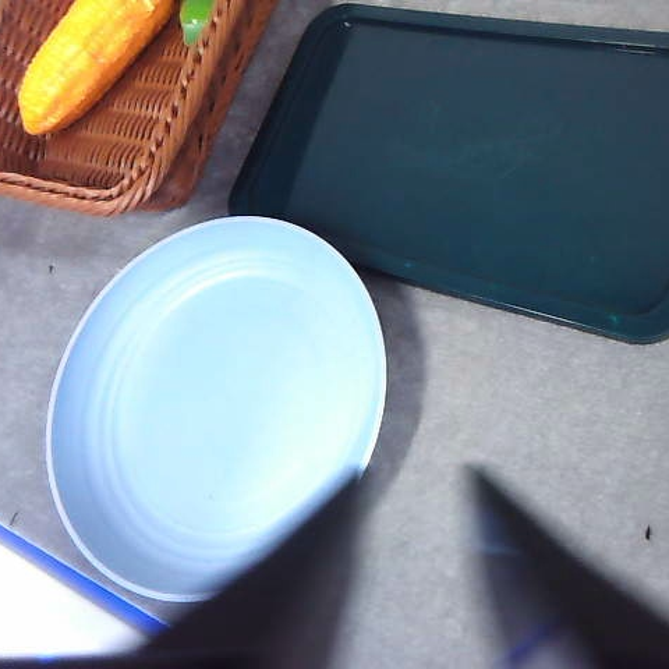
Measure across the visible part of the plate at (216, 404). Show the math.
Real span ≈ 19.7 cm
Opposite edges: (61, 520), (357, 275)
Span in pixels = √((357 − 61)² + (520 − 275)²) = 384 px
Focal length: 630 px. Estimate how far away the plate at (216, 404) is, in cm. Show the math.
Depth = focal length × real span ÷ span in pixels = 630 × 19.7 ÷ 384 = 32.3 cm
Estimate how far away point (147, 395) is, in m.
0.361
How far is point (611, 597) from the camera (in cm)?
7.5
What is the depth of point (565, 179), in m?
0.317
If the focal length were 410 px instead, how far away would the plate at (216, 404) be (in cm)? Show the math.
Depth = focal length × real span ÷ span in pixels = 410 × 19.7 ÷ 384 = 21.0 cm
